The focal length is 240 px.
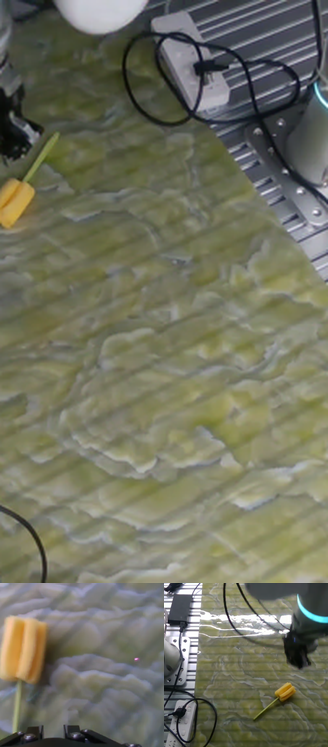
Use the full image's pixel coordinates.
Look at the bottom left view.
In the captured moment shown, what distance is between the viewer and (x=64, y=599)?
0.995 feet

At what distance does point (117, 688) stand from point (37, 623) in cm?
12.6

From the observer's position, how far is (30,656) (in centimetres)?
25.7

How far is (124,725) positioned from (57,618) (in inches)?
6.13

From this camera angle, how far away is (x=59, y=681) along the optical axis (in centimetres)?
30.1

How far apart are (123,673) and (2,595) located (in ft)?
0.585

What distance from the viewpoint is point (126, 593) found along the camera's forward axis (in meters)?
0.311

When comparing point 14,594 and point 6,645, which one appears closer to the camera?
point 6,645

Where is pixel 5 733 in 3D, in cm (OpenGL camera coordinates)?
(-9.4, -8.3, -29.3)

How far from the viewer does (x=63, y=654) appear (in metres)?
0.302

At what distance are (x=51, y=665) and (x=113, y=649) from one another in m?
0.080

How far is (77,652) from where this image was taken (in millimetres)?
303

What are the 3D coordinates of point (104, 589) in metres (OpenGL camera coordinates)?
(0.028, 0.094, -0.308)

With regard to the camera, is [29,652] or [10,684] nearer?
[29,652]

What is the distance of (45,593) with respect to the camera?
0.301 meters

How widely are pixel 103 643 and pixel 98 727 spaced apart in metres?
0.104

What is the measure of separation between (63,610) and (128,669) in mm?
110

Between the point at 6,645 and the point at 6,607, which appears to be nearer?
the point at 6,645

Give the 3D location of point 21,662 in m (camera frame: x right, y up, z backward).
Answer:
(-0.065, 0.002, -0.259)

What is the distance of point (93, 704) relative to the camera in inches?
11.97

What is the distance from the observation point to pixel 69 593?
0.304m
